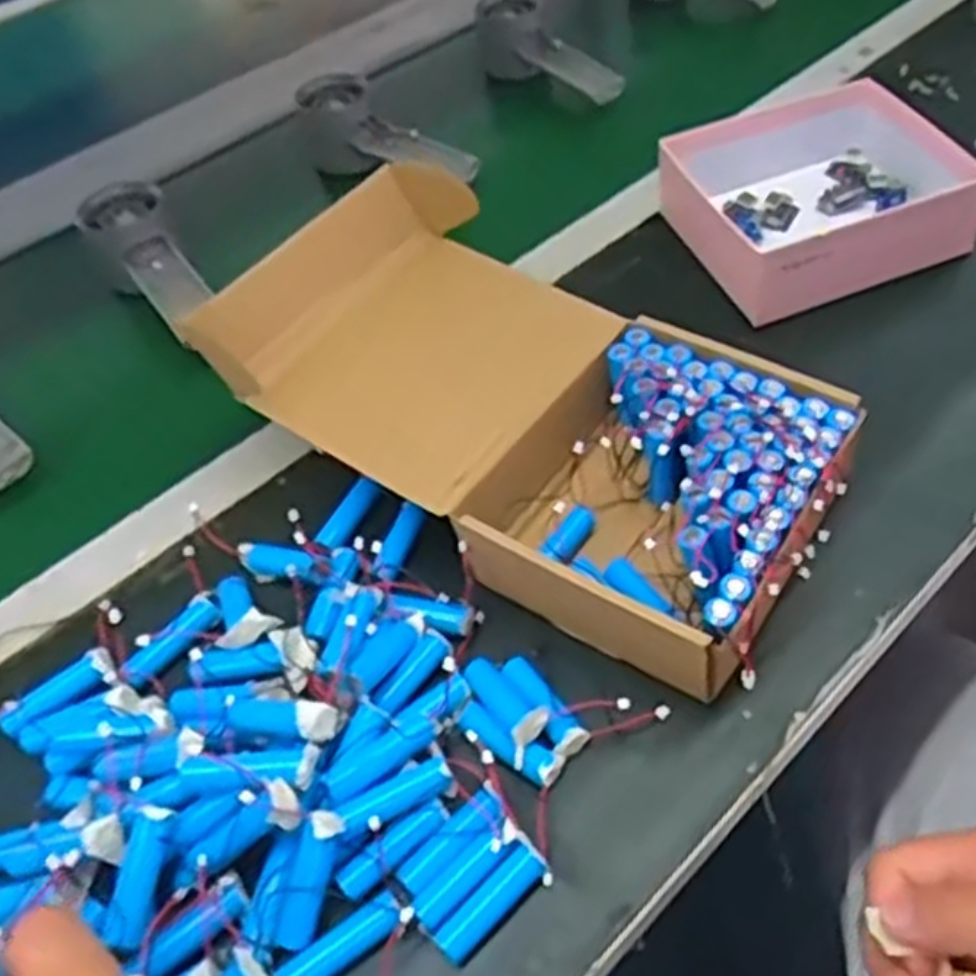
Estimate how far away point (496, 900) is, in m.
0.40
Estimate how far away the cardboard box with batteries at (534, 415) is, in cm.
53.1
